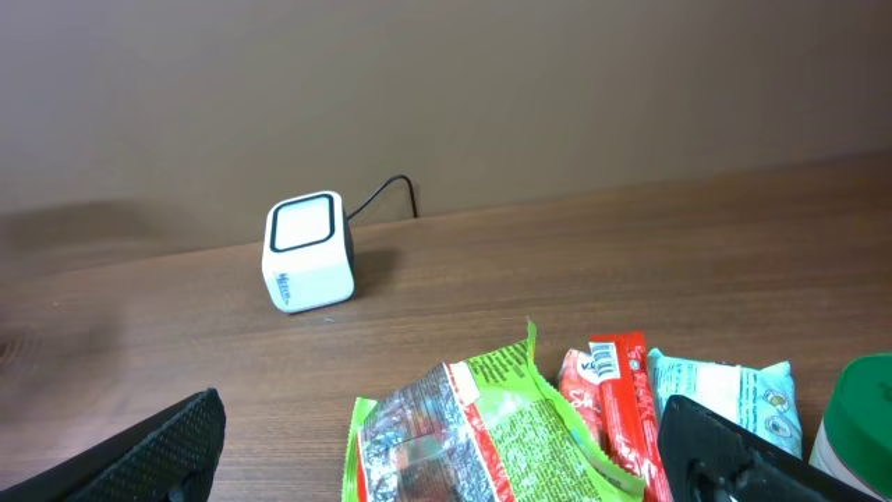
Prompt: Closer to the jaws, the green lid near (859, 409) or is it the white barcode scanner near (308, 243)?
Response: The green lid.

